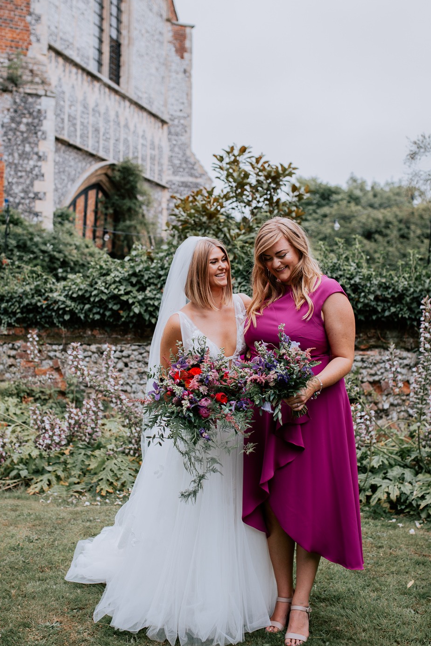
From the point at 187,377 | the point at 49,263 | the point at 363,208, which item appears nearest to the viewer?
the point at 187,377

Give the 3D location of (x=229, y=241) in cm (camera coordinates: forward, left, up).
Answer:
(750, -18, 111)

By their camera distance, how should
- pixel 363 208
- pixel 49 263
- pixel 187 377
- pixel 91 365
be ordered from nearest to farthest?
pixel 187 377, pixel 91 365, pixel 49 263, pixel 363 208

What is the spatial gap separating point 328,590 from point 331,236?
23.9 metres

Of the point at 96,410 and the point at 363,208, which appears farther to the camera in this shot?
the point at 363,208

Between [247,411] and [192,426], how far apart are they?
0.28 meters

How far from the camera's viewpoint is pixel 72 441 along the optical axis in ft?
20.5

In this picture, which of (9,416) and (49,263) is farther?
(49,263)

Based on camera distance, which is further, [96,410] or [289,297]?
[96,410]

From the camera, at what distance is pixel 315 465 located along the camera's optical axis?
9.54 feet

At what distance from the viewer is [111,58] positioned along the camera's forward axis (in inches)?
677

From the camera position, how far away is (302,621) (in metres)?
2.90

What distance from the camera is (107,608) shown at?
3.07 meters

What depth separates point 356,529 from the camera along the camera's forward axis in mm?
2865

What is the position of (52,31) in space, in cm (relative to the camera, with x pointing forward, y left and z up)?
(1350, 400, 716)

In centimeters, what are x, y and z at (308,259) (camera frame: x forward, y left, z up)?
(303, -51, 35)

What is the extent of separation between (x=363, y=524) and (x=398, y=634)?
1.78 metres

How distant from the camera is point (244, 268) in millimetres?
7515

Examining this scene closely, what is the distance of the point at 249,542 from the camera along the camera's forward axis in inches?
118

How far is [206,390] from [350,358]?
825 millimetres

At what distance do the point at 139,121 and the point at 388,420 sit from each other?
14.2 meters

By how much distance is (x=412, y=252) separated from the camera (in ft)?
24.7

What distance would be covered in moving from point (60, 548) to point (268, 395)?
2.55 metres
